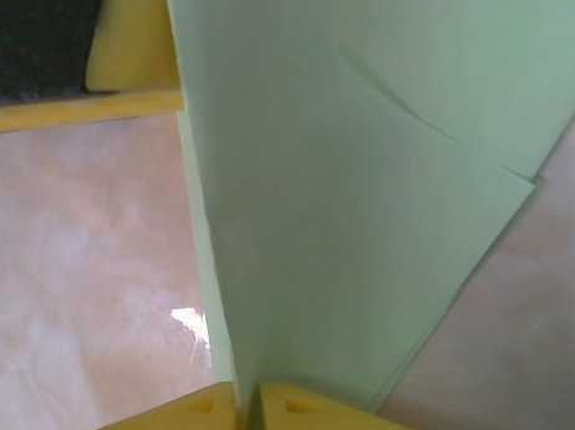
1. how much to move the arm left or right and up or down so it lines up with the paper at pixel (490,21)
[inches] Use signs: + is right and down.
+1.6, -2.6
